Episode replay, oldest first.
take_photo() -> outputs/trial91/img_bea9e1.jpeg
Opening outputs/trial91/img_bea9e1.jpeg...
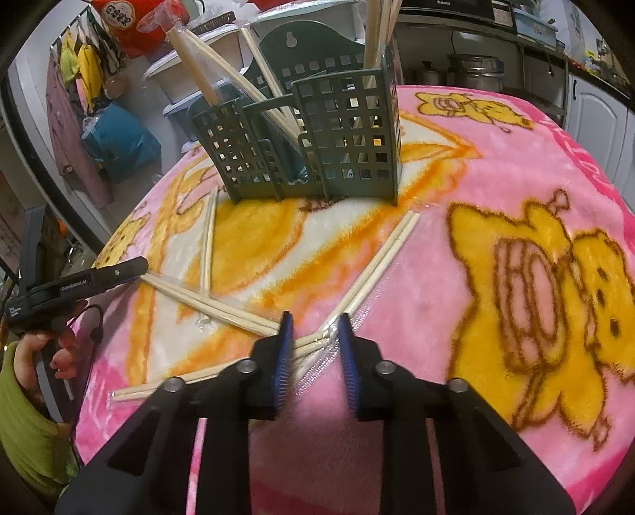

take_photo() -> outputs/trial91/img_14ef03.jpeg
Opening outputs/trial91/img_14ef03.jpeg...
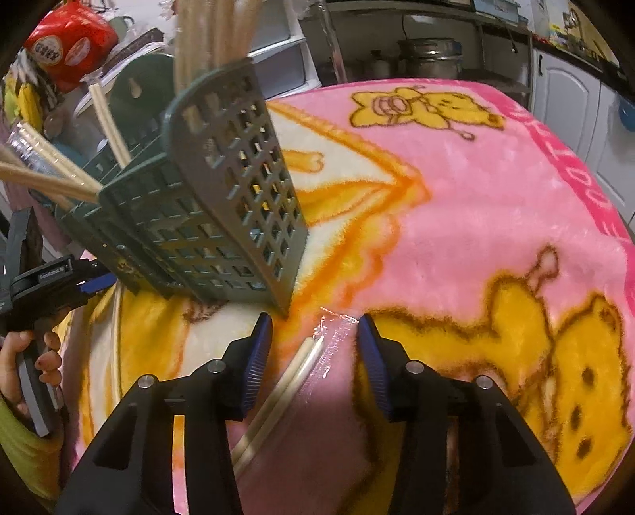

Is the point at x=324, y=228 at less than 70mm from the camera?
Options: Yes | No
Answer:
No
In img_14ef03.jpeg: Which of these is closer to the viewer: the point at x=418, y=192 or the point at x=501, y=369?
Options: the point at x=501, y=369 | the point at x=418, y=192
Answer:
the point at x=501, y=369
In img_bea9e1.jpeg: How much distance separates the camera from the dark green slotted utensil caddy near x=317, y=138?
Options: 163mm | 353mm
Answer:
163mm
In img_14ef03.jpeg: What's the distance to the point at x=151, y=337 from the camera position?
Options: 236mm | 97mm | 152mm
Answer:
152mm
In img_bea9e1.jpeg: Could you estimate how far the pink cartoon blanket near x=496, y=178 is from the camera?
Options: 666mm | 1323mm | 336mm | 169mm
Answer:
169mm
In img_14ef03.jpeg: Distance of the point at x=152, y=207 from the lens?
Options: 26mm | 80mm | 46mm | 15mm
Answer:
80mm
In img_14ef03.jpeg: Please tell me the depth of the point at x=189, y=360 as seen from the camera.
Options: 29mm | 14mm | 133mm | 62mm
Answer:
133mm
